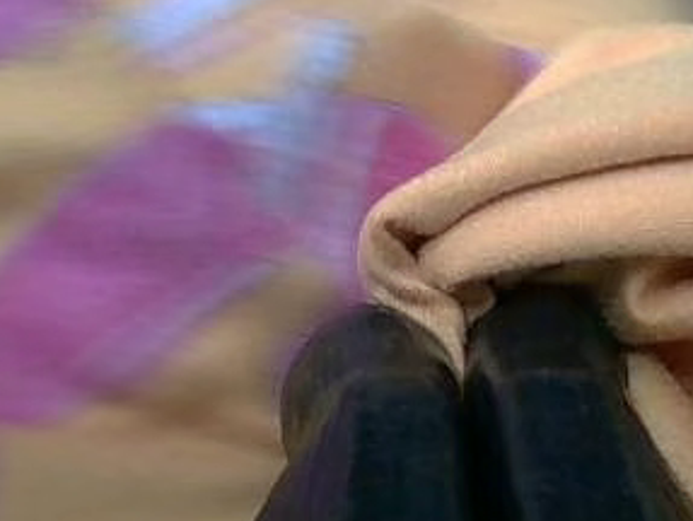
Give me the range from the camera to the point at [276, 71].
10.8cm
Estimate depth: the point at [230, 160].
10.4cm
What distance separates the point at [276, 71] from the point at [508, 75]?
2.6cm
